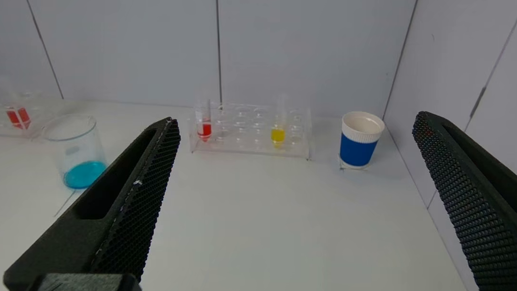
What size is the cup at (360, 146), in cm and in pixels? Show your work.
Real size: about 10.8 cm
Opposite edges: (359, 168), (364, 111)
Size in the image = sqrt((364 - 359)^2 + (168 - 111)^2) = 57 px
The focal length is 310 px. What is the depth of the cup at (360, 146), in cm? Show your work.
Distance from the camera = focal length * real size / size in the image = 310 * 10.8 / 57 = 58.7 cm
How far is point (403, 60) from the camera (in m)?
0.666
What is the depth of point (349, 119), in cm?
58.3
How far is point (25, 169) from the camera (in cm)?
54.3
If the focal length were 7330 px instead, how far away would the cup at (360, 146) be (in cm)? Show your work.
Distance from the camera = focal length * real size / size in the image = 7330 * 10.8 / 57 = 1388.8 cm
